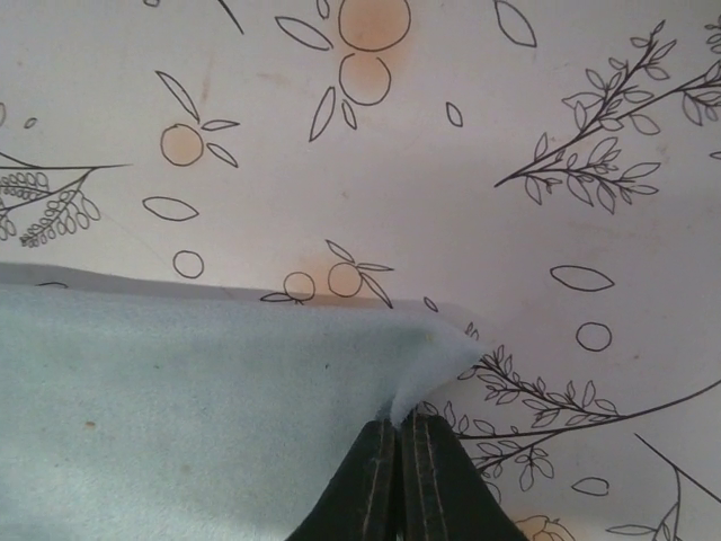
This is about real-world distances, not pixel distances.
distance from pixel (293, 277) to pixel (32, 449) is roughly 7.1 centimeters
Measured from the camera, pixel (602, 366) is 8.6 centimeters away.
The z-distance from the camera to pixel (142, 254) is 10.0 centimeters.
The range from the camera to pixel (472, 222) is 8.7 centimeters.
